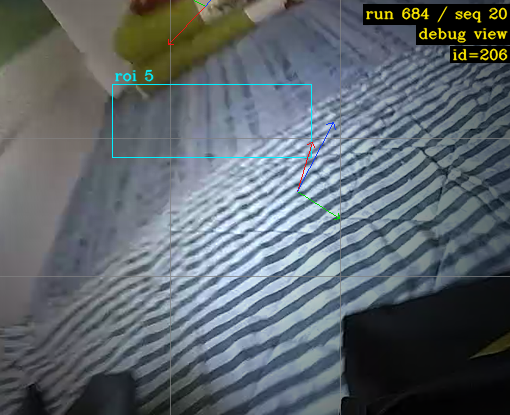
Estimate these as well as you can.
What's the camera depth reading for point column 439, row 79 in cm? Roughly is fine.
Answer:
The depth is 48cm.
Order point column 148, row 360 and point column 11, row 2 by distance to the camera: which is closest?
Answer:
I'd say point column 148, row 360.
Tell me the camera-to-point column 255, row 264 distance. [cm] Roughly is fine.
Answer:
44cm from the camera.
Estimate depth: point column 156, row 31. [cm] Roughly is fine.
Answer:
Approximately 128cm.
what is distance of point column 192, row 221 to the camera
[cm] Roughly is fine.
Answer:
I'd estimate 58cm.
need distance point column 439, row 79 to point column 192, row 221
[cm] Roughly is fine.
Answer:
Somewhere around 33cm.
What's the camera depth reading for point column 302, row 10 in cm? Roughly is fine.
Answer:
It's roughly 104cm from the lens.
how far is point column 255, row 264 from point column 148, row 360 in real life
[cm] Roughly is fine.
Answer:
I'd say 14cm.
